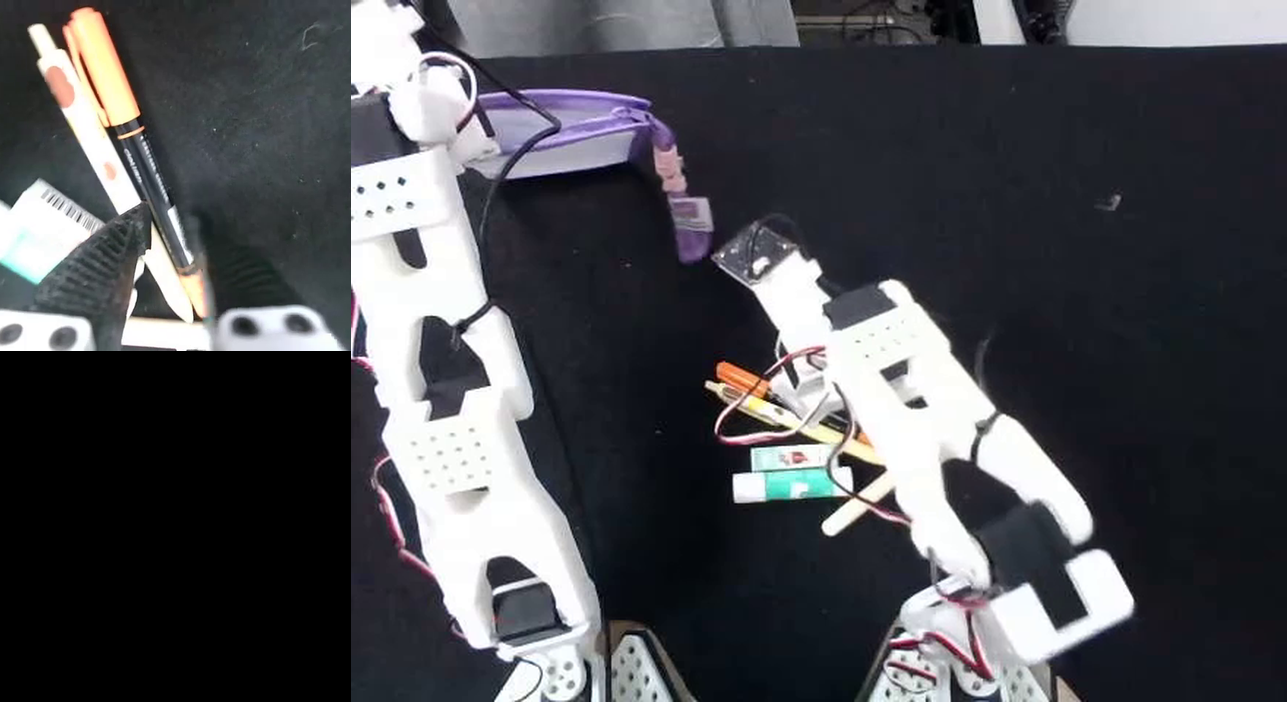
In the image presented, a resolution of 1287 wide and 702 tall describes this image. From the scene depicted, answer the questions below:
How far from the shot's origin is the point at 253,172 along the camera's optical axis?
0.145m

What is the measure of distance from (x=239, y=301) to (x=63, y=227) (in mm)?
85

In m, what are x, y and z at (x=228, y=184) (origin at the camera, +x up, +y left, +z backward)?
(-0.004, -0.023, -0.147)

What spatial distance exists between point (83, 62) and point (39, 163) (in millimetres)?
48

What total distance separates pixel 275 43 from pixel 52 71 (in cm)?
8.5

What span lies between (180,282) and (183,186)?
49 millimetres

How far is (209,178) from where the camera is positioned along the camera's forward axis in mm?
146

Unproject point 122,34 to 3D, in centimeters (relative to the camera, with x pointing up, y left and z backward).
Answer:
(5.4, 2.0, -12.6)

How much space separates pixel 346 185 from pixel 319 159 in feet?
0.059

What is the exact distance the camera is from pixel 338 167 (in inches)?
5.66

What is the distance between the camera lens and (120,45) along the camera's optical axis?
0.419 ft

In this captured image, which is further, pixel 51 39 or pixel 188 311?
pixel 188 311

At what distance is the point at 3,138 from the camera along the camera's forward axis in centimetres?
14.0

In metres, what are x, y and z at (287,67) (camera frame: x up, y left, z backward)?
(0.042, -0.044, -0.130)

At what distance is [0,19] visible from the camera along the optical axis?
0.409 feet

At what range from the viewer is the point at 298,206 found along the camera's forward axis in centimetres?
15.0

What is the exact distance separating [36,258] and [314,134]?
128 millimetres

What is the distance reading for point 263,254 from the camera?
159 millimetres

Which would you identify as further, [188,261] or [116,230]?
[188,261]

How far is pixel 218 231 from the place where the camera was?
0.509ft
